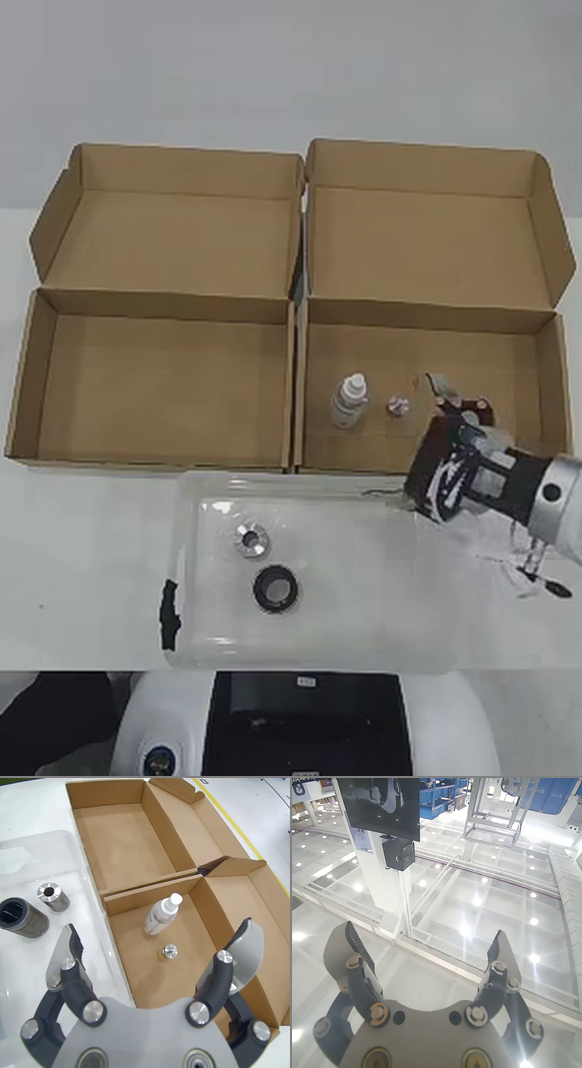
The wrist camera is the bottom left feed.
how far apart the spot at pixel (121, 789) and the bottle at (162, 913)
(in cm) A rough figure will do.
40 centimetres.
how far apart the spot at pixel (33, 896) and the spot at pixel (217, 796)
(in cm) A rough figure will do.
236 centimetres.
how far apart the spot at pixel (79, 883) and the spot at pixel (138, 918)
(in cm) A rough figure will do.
15 centimetres.
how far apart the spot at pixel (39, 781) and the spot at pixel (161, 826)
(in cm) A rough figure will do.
41 centimetres.
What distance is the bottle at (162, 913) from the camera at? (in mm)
203 millimetres.
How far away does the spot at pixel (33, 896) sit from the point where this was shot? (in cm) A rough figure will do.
29 centimetres.
